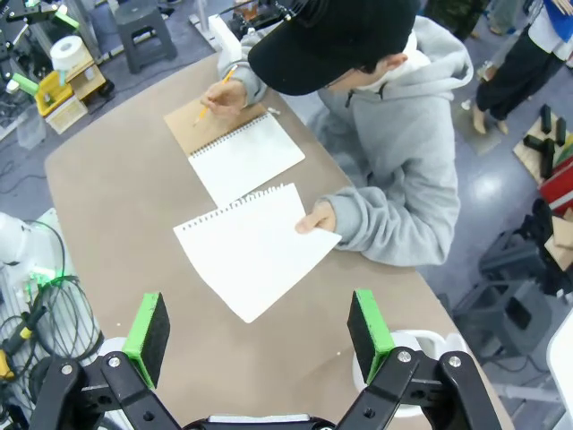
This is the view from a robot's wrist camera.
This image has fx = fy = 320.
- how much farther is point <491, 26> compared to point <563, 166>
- 0.67 m
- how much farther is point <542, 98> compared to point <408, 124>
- 1.40 m
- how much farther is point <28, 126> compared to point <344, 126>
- 0.78 m
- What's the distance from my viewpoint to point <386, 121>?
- 0.58 m
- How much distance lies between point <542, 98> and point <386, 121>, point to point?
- 2.48 m
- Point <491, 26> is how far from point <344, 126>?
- 2.59 m
